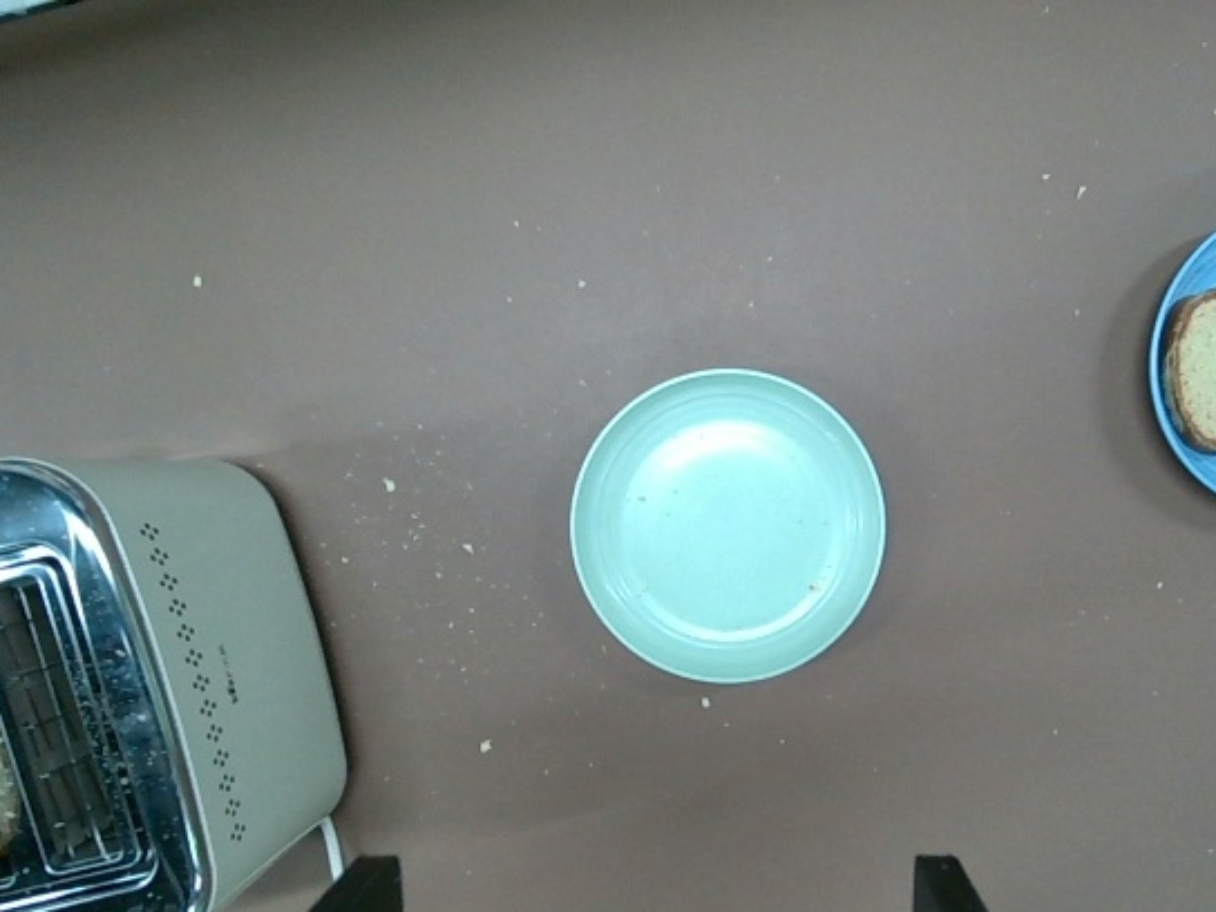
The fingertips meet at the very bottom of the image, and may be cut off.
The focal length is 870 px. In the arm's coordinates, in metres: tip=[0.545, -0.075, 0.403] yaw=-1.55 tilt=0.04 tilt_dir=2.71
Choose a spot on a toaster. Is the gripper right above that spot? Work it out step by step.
Toaster: pixel (168, 749)
Going straight down, the gripper lands at: (710, 567)
Offset right in the image ≈ -0.248 m
Offset up in the image ≈ -0.057 m
Image right, in the arm's axes = (cos(yaw), sin(yaw)) = (cos(-1.55), sin(-1.55)) = (0.021, -1.000)
Image up, in the arm's axes = (-sin(yaw), cos(yaw)) = (1.000, 0.021)
Move = offset right × image right + offset up × image up = -0.248 × (0.021, -1.000) + (-0.057) × (1.000, 0.021) = (-0.062, 0.247) m
New position = tip + move = (0.545, -0.075) + (-0.062, 0.247) = (0.483, 0.172) m
Length of the move = √((-0.062)² + 0.247²) = 0.255 m
Lined up (within 0.02 m)? 0.255 ≥ 0.02, so no
